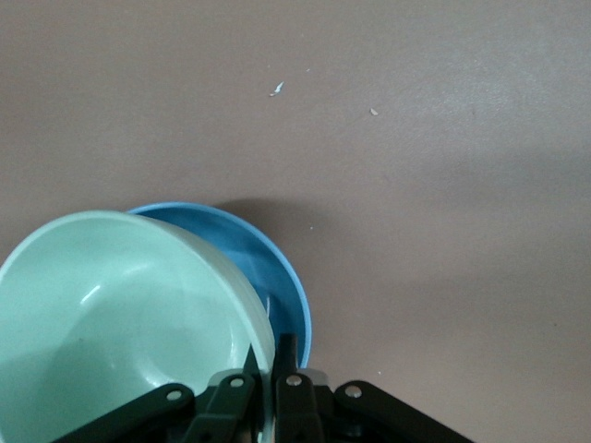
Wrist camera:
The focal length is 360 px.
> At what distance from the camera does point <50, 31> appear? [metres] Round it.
0.21 metres.
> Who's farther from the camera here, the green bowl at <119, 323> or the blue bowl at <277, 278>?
The blue bowl.
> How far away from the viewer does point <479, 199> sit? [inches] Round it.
8 inches.
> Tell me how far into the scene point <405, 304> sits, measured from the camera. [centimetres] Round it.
23 centimetres.
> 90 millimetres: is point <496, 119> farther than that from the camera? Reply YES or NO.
YES.
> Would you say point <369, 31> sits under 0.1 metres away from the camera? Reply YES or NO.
NO.
